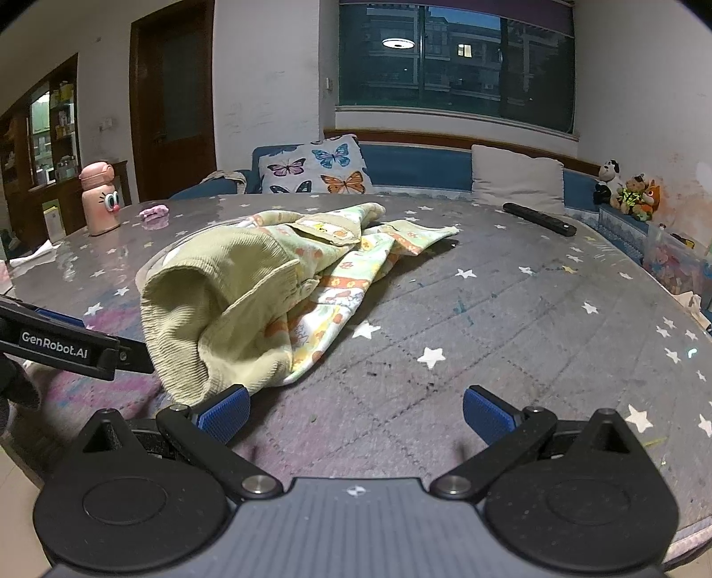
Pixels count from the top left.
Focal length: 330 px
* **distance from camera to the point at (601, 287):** 0.33 metres
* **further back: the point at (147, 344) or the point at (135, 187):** the point at (135, 187)
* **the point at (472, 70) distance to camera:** 2.08 metres
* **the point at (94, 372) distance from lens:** 0.12 metres
